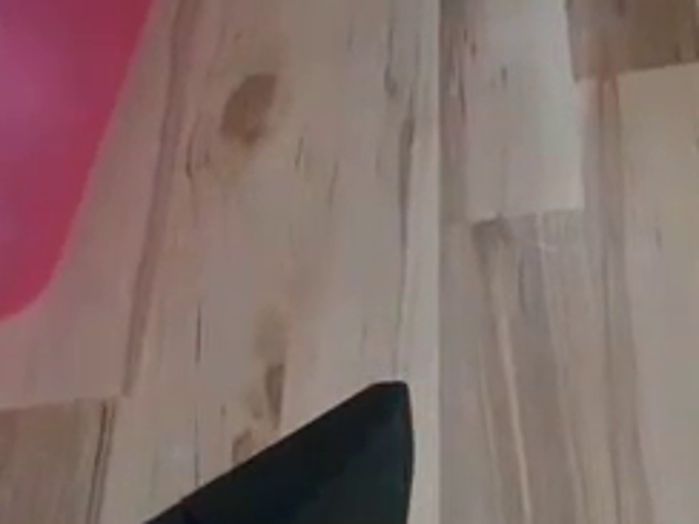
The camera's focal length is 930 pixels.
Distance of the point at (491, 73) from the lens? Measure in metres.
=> 0.305 m
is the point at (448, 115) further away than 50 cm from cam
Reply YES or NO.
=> NO
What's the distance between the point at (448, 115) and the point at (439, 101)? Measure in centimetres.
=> 0.7 cm
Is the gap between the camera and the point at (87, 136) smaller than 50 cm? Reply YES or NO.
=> YES
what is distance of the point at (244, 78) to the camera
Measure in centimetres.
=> 33.9 cm
